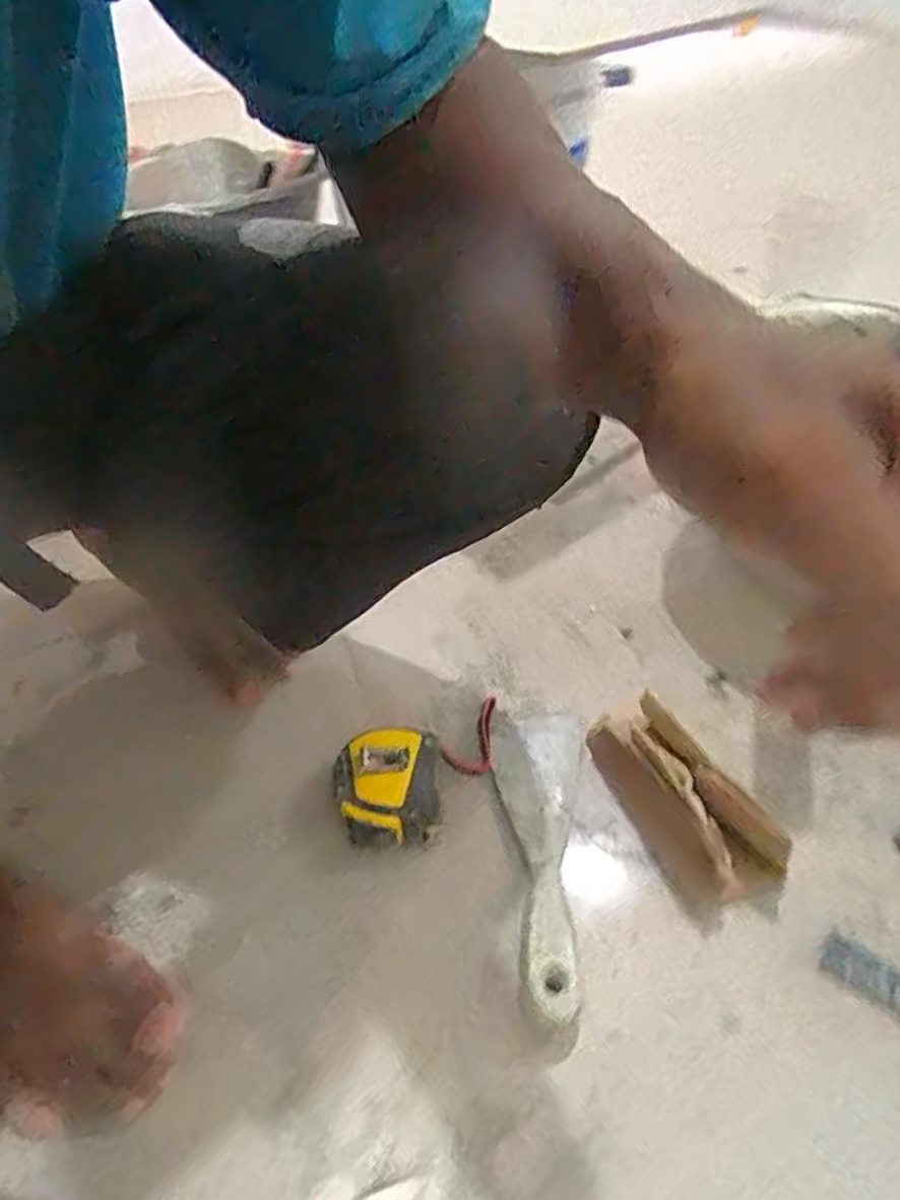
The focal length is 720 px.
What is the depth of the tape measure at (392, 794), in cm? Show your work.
Edge pixels: (382, 728), (382, 845)
Actual size ≈ 7.8 cm
Size in pixels = 845 - 728 = 117 px
Distance = focal length * actual size / size in pixels = 720 * 7.8 / 117 = 48.0 cm
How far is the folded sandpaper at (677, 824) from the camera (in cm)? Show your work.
Edge pixels: (635, 703), (771, 908)
Actual size ≈ 15.5 cm
Size in pixels = sqrt((771 - 635)^2 + (908 - 703)^2) = 246 px
Distance = focal length * actual size / size in pixels = 720 * 15.5 / 246 = 45.4 cm
